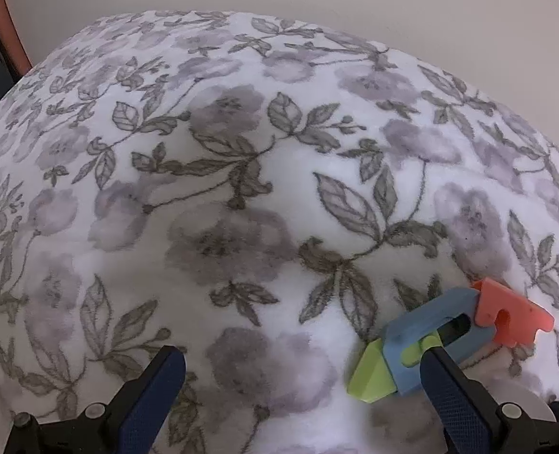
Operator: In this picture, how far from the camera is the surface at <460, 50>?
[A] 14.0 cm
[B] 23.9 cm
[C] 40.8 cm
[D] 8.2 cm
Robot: [B] 23.9 cm
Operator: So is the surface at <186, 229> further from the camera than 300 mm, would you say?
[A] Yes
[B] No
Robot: [B] No
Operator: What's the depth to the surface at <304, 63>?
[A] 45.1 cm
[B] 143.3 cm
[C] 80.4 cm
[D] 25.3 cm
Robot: [D] 25.3 cm
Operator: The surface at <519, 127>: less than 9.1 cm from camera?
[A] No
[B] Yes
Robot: [A] No
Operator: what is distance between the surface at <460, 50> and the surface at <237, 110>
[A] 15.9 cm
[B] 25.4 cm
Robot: [B] 25.4 cm
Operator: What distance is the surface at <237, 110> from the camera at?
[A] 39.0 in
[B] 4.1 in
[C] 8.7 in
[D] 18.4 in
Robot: [C] 8.7 in
